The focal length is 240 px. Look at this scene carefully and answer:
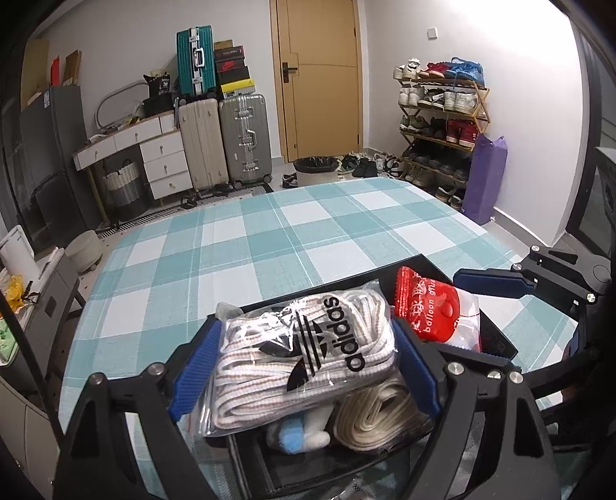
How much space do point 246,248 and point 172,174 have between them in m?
1.62

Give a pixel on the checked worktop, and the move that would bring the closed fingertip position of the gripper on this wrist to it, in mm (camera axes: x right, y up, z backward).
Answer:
(270, 231), offset (-58, 74, -240)

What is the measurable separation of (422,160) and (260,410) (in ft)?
5.75

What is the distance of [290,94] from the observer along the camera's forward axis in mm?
1868

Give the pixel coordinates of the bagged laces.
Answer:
(304, 358)

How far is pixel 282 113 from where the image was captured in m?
1.96

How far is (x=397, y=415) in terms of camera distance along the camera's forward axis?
96mm

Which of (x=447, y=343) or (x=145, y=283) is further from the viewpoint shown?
(x=145, y=283)

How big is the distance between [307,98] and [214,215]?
83.21 inches

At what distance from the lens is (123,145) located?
1.21 metres

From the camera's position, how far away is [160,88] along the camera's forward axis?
3.711 feet

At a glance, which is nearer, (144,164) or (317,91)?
(144,164)

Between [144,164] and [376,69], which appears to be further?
[376,69]

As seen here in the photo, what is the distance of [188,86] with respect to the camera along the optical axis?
1.22m

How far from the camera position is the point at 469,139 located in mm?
1018

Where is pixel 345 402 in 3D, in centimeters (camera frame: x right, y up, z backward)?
(2.1, -7.9, -10.9)

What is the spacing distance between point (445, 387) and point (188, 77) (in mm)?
1935

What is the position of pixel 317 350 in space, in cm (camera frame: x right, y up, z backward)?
(0.5, -4.3, -10.2)

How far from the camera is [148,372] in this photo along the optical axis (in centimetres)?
6.3
